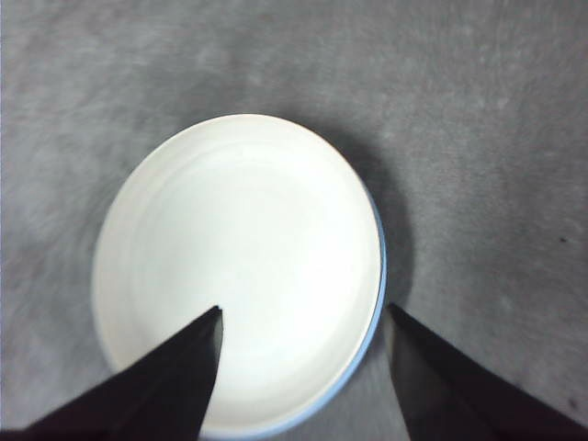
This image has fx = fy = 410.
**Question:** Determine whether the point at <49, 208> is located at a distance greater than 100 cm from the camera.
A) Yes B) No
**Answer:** B

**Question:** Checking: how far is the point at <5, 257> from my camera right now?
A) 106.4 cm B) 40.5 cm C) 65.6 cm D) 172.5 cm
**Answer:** B

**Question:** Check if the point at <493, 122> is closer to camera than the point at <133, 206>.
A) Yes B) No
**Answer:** A

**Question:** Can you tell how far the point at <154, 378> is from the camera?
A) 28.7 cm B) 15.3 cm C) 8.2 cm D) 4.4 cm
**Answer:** C

